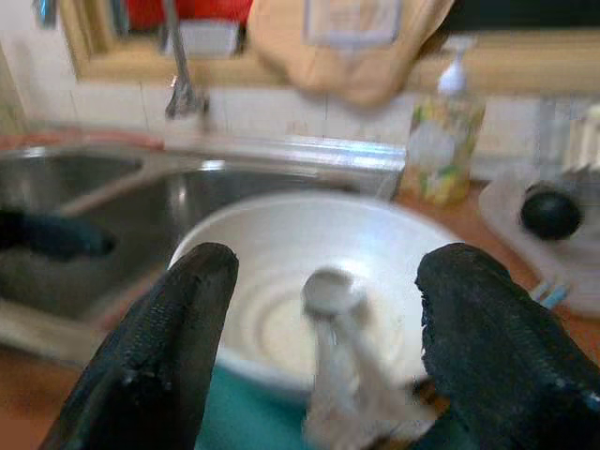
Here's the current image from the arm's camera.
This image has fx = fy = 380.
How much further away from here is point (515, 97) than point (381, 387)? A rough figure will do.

about 37 centimetres

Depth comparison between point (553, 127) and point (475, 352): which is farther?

point (553, 127)

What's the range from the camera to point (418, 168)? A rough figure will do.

about 47 centimetres

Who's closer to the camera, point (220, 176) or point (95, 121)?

point (220, 176)

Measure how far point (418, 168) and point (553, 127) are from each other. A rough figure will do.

about 20 centimetres

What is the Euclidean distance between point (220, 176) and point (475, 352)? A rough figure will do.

about 58 centimetres

